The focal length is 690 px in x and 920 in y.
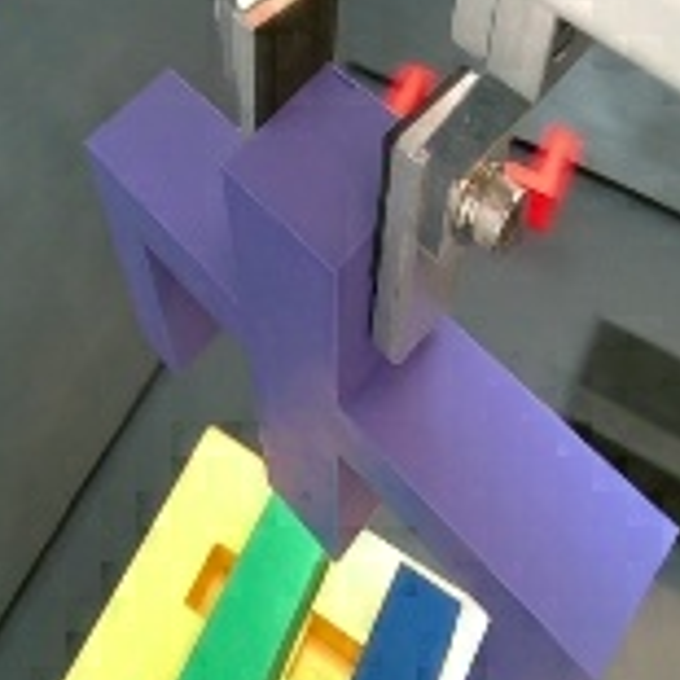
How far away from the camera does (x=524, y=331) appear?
1.772ft

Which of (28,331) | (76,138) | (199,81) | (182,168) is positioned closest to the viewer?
(182,168)

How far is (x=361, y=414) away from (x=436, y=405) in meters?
0.018

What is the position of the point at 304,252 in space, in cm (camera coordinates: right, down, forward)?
(-0.7, -1.3, 13.7)

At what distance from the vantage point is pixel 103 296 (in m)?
0.470

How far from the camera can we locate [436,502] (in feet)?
0.499

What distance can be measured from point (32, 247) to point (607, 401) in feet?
1.332

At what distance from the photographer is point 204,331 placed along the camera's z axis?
0.842 ft

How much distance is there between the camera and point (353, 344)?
152 millimetres

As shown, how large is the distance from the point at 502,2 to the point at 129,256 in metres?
0.151

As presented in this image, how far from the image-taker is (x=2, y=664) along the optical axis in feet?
1.301

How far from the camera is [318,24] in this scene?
154 millimetres

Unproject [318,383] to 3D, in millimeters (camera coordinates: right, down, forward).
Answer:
(-5, 8, 163)

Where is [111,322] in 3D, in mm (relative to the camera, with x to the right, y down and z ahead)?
(-160, -9, 473)

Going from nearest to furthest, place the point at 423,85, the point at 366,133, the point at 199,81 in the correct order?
the point at 366,133, the point at 199,81, the point at 423,85

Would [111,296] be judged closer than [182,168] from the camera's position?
No

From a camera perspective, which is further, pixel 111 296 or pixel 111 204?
pixel 111 296

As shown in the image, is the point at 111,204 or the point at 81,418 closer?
the point at 111,204

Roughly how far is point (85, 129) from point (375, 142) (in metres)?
0.381

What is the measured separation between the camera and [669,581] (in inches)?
17.60

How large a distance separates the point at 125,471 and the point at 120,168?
0.299 metres

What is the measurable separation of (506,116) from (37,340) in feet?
1.277

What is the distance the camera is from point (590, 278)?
0.570m
